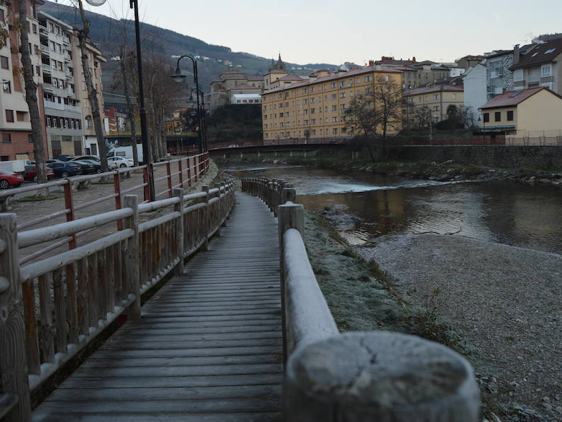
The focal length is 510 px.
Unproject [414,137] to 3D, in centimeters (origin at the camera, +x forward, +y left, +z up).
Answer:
(5979, -1550, 845)

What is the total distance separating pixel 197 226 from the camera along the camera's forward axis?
9.50m

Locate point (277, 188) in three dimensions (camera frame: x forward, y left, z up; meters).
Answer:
(16.13, 0.11, 0.72)

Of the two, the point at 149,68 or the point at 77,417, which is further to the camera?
the point at 149,68

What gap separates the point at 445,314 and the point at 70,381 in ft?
33.0

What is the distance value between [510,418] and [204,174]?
24276mm

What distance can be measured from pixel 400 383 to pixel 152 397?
3237mm

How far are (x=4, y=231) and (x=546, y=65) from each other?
213 ft

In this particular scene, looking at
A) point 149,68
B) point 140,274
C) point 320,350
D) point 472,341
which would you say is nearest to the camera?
point 320,350

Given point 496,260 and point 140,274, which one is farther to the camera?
point 496,260

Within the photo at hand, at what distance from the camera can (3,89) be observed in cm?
4470

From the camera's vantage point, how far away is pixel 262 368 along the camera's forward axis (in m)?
4.18

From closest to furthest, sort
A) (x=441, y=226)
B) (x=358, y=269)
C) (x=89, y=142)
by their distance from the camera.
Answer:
(x=358, y=269)
(x=441, y=226)
(x=89, y=142)

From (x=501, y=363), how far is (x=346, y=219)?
19354mm

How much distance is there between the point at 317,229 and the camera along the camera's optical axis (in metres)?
20.2

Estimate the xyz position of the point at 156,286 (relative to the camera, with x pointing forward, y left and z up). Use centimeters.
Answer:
(771, 189, -114)

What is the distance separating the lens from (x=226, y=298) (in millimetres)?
6586

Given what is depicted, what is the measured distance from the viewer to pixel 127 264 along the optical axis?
17.4 feet

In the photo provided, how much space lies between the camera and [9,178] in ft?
89.0

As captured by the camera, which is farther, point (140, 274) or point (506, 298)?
point (506, 298)

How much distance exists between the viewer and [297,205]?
3739 mm

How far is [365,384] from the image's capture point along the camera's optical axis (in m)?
0.88

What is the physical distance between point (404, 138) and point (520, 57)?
18979mm
